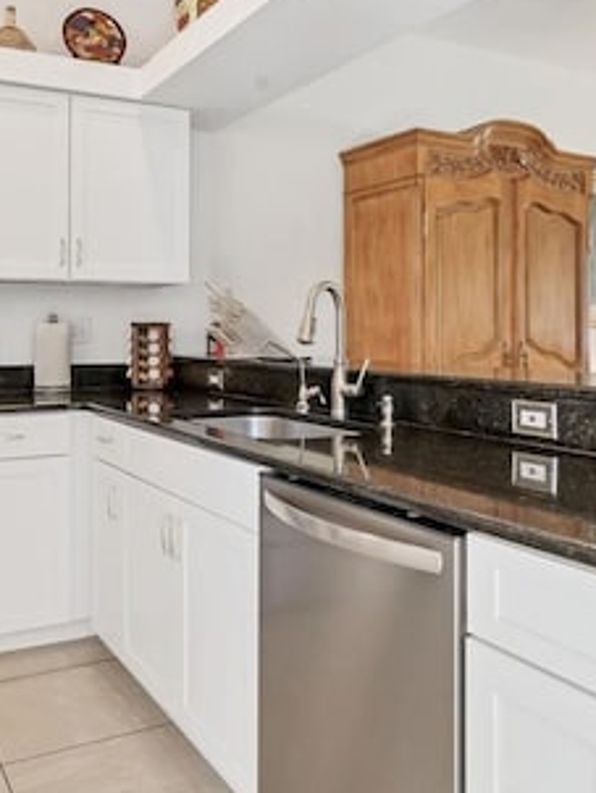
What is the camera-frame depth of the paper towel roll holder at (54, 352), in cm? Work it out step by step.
Opposite edges: (52, 312), (52, 392)
Actual span across the line of sight ≈ 33.0 cm
Span in pixels = 392 − 312 = 80 px
Focal length ≈ 780 px
Depth = focal length × actual span / span in pixels = 780 × 33.0 / 80 = 321.8 cm
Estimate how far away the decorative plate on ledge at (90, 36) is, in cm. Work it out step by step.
Opposite edges: (61, 36), (126, 36)
Actual span across the line of sight ≈ 27.7 cm
Span in pixels = 126 − 61 = 65 px
Depth = focal length × actual span / span in pixels = 780 × 27.7 / 65 = 332.4 cm
